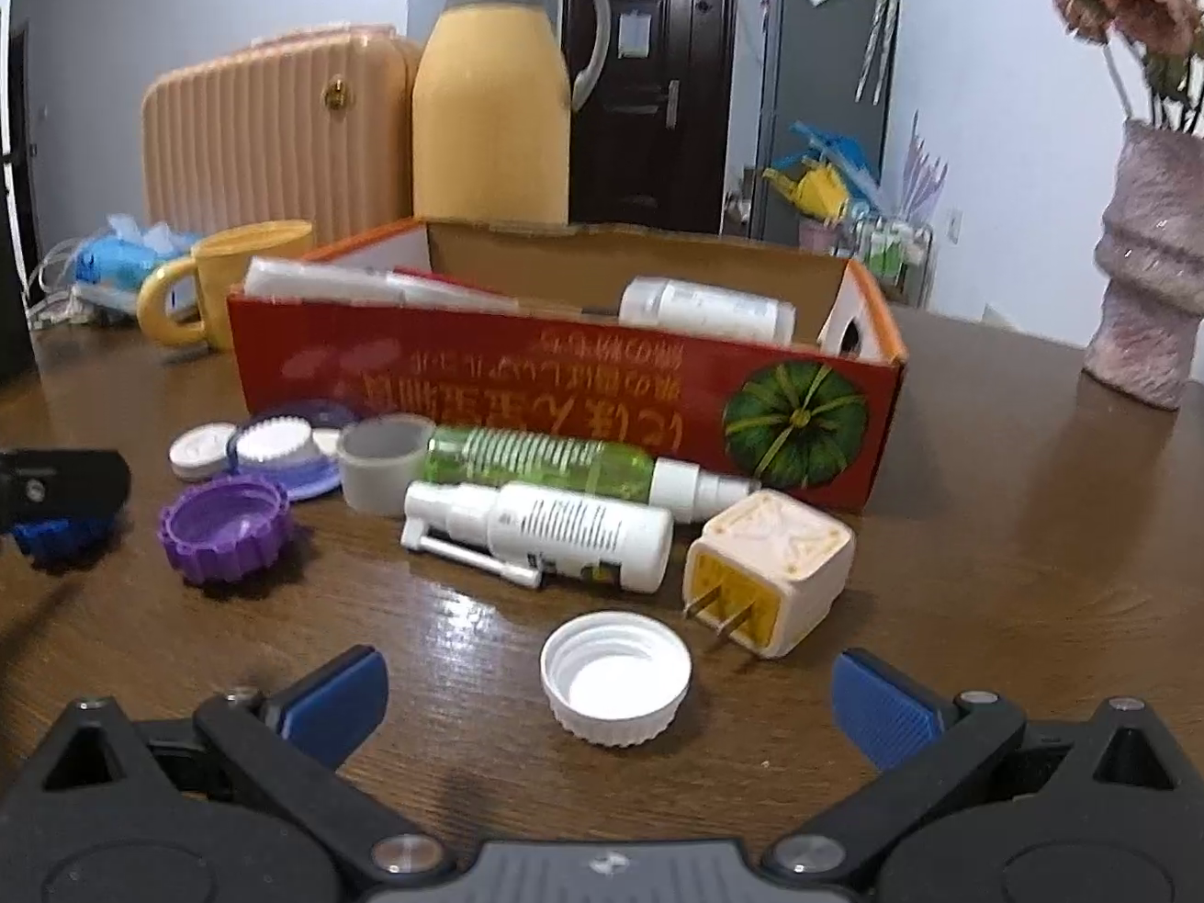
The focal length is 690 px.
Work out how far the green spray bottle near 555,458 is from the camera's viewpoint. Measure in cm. About 25.2cm
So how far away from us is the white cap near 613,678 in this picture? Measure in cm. About 18.8cm
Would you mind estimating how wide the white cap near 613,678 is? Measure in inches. About 1.6in
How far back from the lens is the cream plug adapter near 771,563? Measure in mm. About 200mm
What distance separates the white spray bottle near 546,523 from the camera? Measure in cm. About 22.7cm
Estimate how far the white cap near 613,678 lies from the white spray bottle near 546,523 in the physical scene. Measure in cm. About 6.2cm
